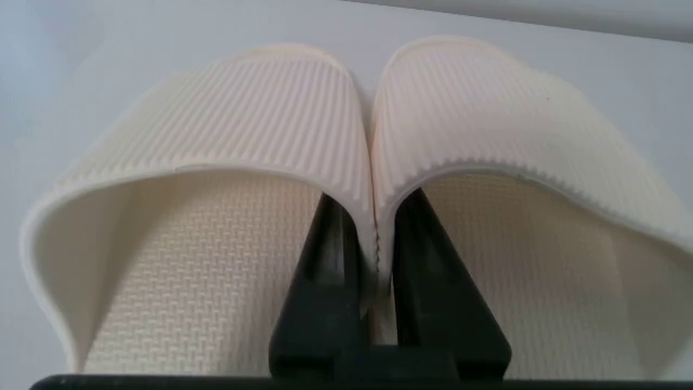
Depth reading at point <181, 208>?

Its depth is about 14.9 cm.

